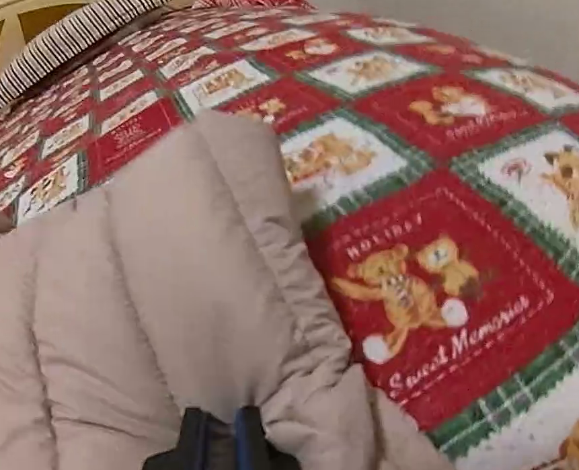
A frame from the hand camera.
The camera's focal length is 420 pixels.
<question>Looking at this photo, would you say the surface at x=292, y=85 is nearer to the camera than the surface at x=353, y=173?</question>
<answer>no</answer>
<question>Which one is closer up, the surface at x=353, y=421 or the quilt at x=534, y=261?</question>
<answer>the surface at x=353, y=421</answer>
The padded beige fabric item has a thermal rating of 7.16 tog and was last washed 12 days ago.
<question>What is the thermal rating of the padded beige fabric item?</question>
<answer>7.16 tog</answer>
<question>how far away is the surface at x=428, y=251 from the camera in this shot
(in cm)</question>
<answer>15.0 cm</answer>
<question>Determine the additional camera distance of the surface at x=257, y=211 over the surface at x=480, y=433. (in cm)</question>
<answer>4.6 cm</answer>
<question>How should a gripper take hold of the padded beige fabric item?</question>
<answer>Gently pinch a folded edge.</answer>
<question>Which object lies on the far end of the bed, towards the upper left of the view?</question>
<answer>A black and white striped, pillow-like object.</answer>
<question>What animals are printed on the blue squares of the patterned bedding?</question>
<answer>The squares are not blue; they are red and white, with bears.</answer>
